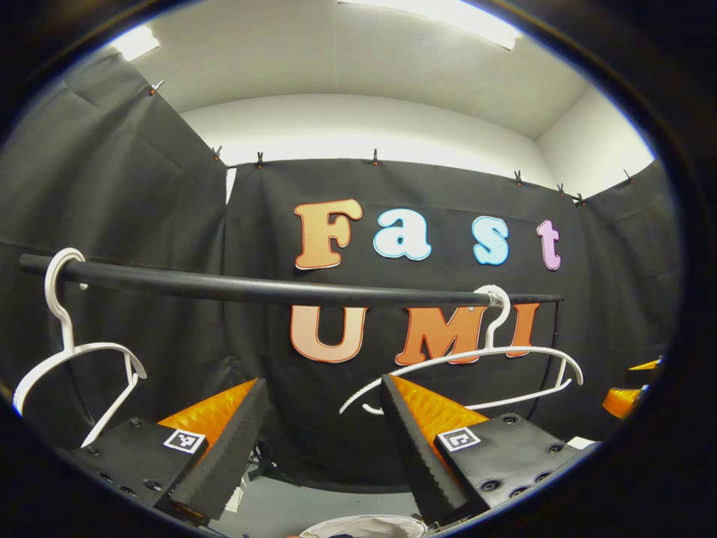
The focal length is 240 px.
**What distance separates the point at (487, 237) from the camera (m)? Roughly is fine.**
Approx. 0.98m

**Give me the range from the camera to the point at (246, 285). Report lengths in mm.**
Approx. 137mm

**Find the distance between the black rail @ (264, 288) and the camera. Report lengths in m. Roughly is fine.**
Approx. 0.14m

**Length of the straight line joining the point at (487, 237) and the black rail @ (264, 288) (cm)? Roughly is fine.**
Approx. 107cm

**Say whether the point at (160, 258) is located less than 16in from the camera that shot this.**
No

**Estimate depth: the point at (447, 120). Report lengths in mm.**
Approx. 1385mm

